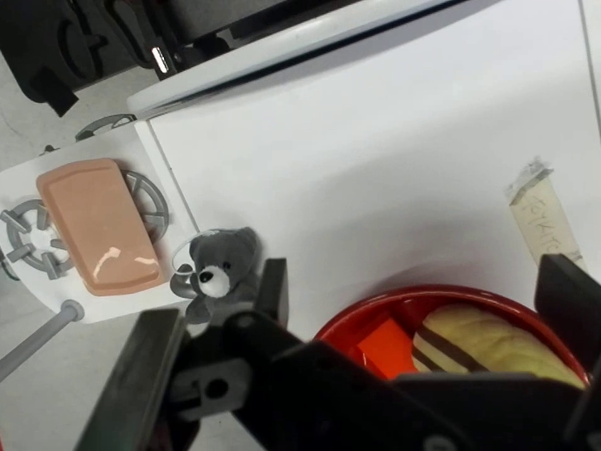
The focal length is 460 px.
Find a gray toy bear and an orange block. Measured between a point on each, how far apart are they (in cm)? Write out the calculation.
Gray toy bear: at (222, 280), depth ≈ 26.3 cm
Orange block: at (386, 345), depth ≈ 28.4 cm
Gap across the image ≈ 10.5 cm
Depth gap = 28.4 − 26.3 = 2.1 cm
Straight-line distance = √(gap across the image² + depth gap²) = √(10.5² + 2.1²) = 10.7 cm
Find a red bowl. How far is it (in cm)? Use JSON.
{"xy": [359, 315], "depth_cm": 24.7}
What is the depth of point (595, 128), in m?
0.239
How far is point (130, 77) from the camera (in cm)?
108.1
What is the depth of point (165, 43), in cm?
34.2
